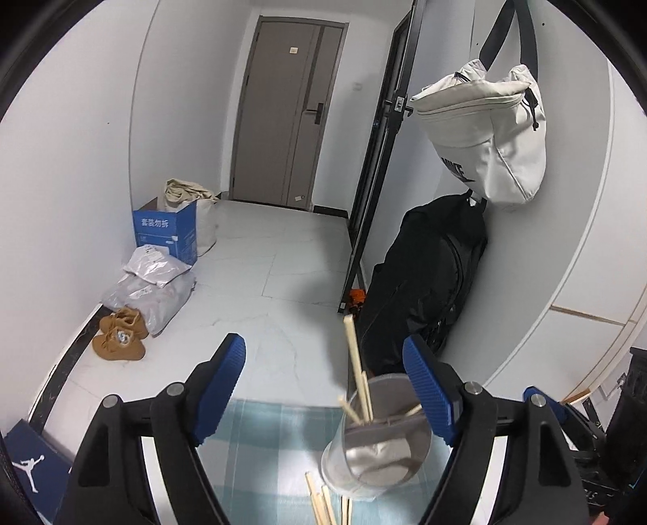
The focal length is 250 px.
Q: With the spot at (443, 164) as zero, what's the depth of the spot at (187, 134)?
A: About 63.9 cm
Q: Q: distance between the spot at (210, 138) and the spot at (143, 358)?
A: About 172.8 cm
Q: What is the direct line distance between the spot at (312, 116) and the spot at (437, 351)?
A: About 219.4 cm
